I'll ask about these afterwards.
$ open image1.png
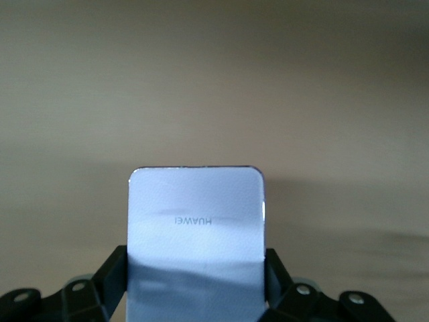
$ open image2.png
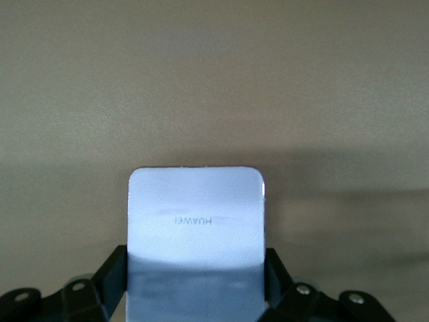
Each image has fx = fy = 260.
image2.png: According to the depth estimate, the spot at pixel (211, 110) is six inches from the camera.
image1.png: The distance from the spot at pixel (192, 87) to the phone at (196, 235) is seven inches.
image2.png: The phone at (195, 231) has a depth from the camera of five inches.
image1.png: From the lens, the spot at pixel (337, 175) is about eleven inches away.
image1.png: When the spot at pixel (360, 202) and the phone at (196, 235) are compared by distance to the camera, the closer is the phone at (196, 235).
